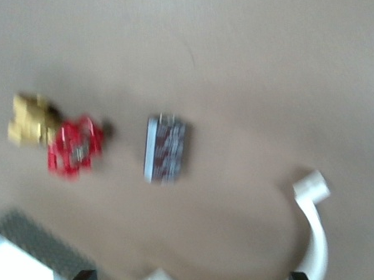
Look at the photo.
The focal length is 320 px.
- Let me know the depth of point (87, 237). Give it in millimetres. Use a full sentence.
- Point (87, 237) has a depth from the camera of 316 millimetres.
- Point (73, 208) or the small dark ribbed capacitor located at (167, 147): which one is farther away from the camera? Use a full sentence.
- Checking point (73, 208) against the small dark ribbed capacitor located at (167, 147), the farther from the camera turns out to be point (73, 208).
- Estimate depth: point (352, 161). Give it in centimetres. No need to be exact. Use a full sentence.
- Point (352, 161) lies at roughly 25 centimetres from the camera.
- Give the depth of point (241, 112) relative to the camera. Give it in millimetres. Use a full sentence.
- The depth of point (241, 112) is 256 millimetres.
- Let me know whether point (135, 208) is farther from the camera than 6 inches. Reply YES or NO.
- YES
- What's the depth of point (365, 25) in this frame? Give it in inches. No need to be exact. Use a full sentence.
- Point (365, 25) lies at roughly 9 inches from the camera.
